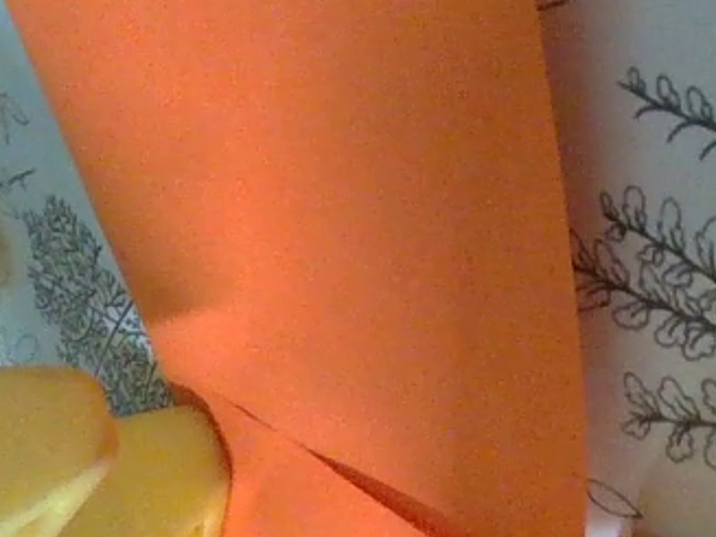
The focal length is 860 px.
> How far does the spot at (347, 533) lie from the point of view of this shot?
4.8 inches
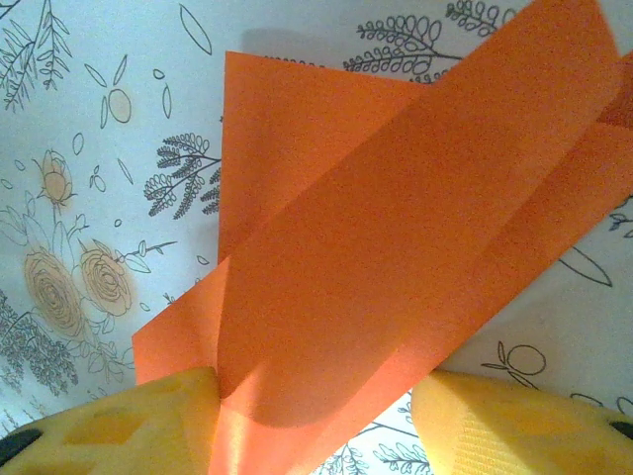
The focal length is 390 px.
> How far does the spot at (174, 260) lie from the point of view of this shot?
4.6 inches
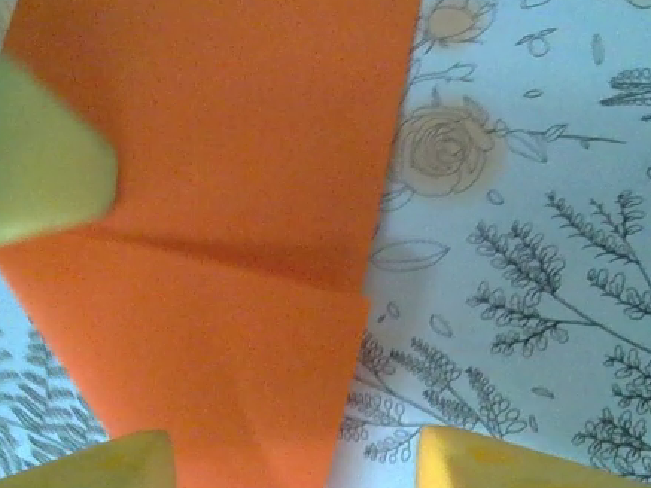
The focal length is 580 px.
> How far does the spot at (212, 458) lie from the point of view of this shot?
5.3 inches
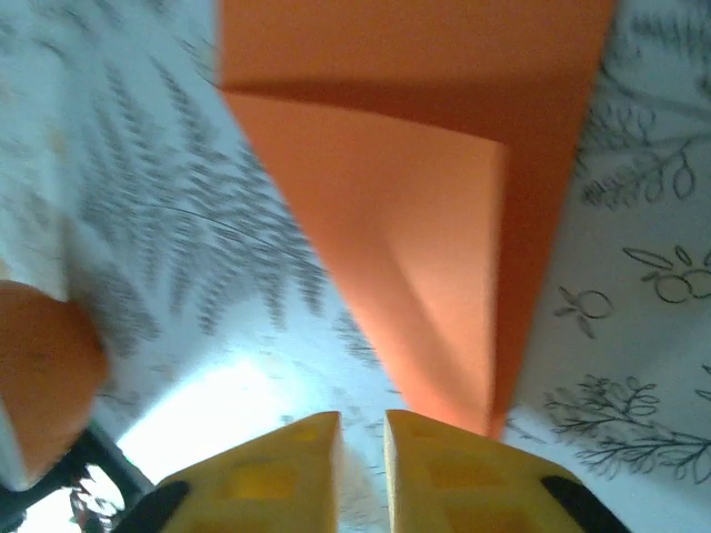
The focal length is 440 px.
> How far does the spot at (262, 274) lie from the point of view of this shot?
5.5 inches
